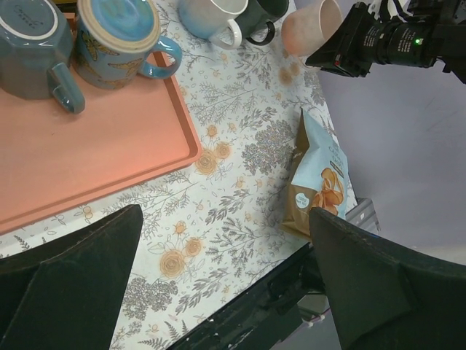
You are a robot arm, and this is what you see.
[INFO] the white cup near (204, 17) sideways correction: 0.036 metres to the left
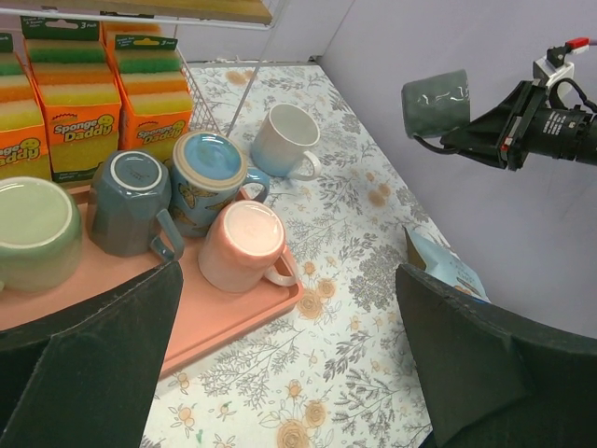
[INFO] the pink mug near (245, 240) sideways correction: 0.049 metres to the left
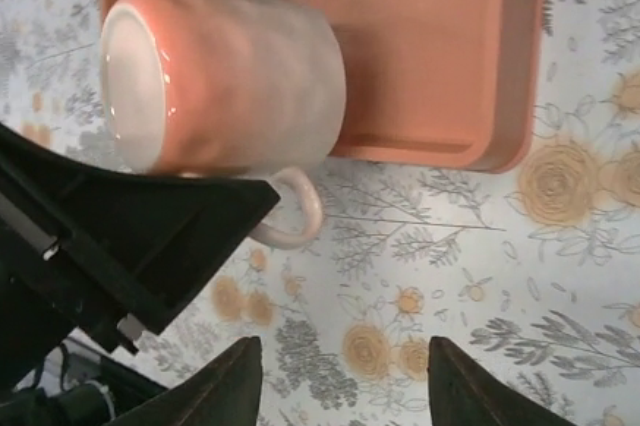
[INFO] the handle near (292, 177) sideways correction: 0.027 metres to the left
